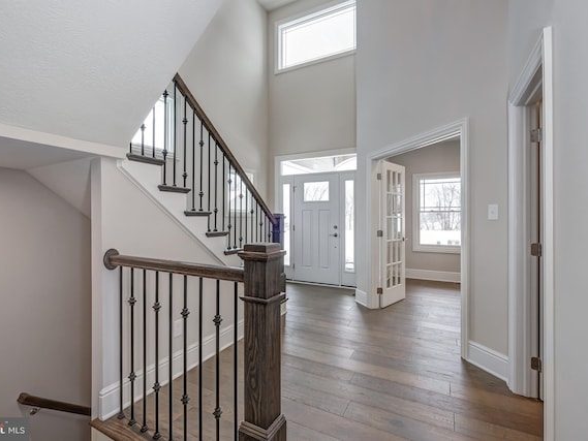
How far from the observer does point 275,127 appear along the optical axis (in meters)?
5.61

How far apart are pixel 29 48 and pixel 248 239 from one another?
3.76 metres

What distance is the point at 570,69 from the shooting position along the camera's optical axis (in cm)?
112

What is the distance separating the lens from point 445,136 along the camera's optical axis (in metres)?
2.76

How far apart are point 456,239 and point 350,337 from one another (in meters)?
3.59

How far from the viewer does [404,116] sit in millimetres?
3244

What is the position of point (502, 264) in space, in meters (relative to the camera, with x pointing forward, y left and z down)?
(2.24, -1.53, 0.33)

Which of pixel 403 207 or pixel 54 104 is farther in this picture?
pixel 403 207

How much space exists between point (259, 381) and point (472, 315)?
2.06m

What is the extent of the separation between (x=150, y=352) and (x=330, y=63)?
4.93 metres

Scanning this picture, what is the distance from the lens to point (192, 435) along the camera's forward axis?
1.68 metres

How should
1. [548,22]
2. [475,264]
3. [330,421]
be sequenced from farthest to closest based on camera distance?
1. [475,264]
2. [330,421]
3. [548,22]

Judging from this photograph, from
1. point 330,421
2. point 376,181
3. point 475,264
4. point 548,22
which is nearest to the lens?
point 548,22

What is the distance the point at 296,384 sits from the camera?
2126mm

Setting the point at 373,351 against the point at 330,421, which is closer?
the point at 330,421

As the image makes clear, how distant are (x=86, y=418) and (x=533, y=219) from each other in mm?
3834

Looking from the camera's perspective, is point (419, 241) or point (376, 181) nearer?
point (376, 181)

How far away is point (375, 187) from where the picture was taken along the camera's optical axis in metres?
3.84

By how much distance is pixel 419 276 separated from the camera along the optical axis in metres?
5.80

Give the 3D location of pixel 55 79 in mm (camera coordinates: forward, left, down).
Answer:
(1281, 1034, -613)

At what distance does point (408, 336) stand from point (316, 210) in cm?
277

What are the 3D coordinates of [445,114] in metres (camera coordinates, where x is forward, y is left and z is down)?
(2.69, -1.35, -0.94)

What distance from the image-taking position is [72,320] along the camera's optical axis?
259 cm
